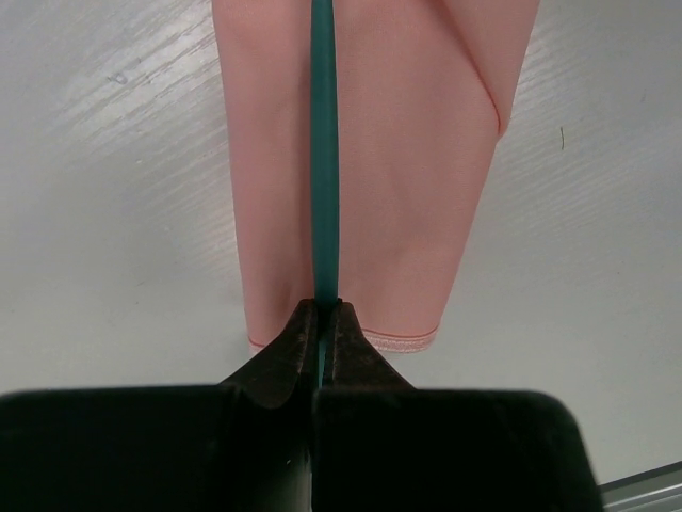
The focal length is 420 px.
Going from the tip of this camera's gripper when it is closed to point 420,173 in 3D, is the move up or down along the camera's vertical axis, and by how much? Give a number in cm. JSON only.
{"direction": "up", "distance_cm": 4.7}

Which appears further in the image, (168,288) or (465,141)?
(168,288)

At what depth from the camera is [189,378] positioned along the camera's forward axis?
0.21 metres

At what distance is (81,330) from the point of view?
0.19 m

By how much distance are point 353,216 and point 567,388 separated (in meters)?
0.18

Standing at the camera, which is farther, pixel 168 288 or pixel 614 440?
pixel 614 440

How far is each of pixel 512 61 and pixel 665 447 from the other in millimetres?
299

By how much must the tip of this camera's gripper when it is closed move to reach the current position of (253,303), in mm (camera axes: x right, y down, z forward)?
(-31, 1, 22)

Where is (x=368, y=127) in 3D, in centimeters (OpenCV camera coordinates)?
(0.8, -4.4, 13.5)

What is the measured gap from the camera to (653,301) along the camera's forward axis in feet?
0.66

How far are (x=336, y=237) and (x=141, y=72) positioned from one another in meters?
0.08

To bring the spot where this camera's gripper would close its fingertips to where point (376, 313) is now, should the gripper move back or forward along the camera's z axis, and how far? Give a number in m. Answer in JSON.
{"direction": "forward", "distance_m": 0.019}

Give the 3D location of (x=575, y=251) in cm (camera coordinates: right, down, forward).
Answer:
(10.1, -0.5, 18.0)

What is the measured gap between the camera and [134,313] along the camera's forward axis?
0.18m

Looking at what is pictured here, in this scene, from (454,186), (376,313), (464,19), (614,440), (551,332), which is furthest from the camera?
(614,440)

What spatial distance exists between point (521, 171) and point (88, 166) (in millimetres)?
156

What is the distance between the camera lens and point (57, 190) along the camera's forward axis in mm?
148

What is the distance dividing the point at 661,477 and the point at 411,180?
1.082 ft

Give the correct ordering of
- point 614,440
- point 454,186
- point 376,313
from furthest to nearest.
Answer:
point 614,440 → point 376,313 → point 454,186

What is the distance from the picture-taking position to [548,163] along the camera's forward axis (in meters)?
0.15

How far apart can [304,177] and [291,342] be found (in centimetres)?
6.3

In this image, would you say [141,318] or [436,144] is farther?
[141,318]

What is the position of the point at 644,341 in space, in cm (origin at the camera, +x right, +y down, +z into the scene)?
(16.0, 4.2, 21.9)

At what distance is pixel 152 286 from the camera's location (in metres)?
0.17

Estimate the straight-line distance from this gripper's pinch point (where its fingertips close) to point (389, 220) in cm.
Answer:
3.9

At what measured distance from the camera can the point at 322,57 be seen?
122 mm

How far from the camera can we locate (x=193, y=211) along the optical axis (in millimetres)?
157
